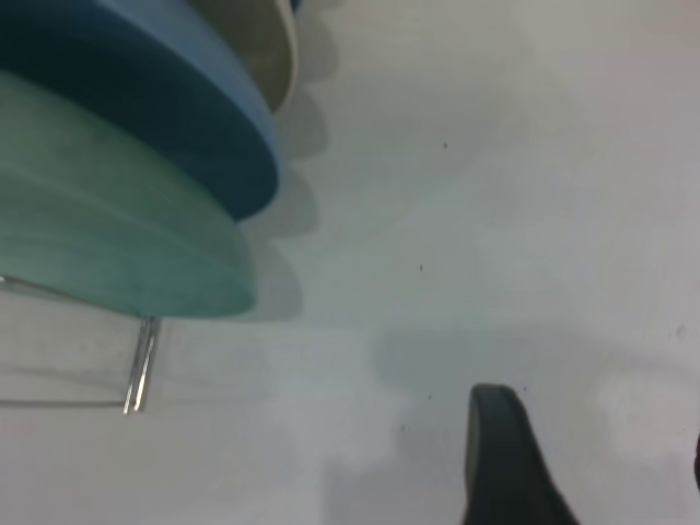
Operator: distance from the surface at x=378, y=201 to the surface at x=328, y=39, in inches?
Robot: Around 3.4 inches, point to point.
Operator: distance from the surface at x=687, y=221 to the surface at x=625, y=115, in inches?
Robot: Around 2.3 inches, point to point.
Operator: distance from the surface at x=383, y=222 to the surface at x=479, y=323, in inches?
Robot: Around 2.5 inches, point to point.
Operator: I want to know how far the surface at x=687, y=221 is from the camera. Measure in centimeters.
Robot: Roughly 31.1 centimeters.
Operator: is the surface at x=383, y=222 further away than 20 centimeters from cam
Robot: Yep.
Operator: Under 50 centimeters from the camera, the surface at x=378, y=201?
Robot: Yep.
